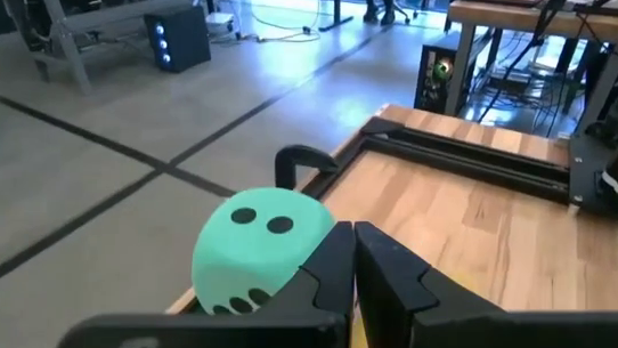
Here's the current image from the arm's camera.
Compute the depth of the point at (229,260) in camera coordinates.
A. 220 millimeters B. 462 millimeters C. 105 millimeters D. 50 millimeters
A. 220 millimeters

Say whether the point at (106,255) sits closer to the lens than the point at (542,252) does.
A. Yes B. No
B. No

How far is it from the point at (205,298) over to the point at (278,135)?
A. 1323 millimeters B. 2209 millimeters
B. 2209 millimeters

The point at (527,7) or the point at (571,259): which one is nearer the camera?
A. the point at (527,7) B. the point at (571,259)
B. the point at (571,259)

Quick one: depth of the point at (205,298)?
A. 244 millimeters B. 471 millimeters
A. 244 millimeters

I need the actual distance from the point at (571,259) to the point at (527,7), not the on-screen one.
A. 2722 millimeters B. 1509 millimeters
B. 1509 millimeters

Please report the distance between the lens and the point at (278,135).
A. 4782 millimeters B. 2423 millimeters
B. 2423 millimeters

